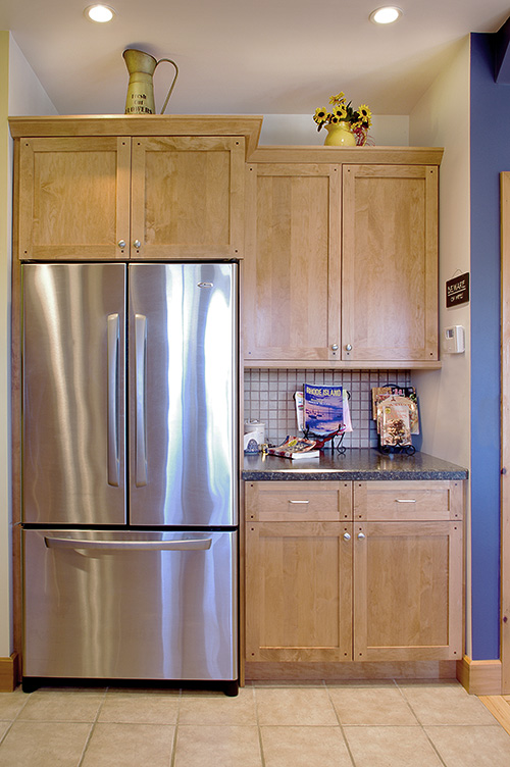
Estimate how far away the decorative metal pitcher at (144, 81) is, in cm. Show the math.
Edge pixels: (139, 49), (139, 114)
True span ≈ 28.7 cm
Span in the image = 114 - 49 = 65 px
Focal length ≈ 540 px
Distance = focal length * true span / span in the image = 540 * 28.7 / 65 = 238.4 cm
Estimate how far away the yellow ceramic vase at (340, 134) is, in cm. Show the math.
Edge pixels: (324, 141), (355, 141)
True span ≈ 15.1 cm
Span in the image = 355 - 324 = 31 px
Distance = focal length * true span / span in the image = 540 * 15.1 / 31 = 263.0 cm
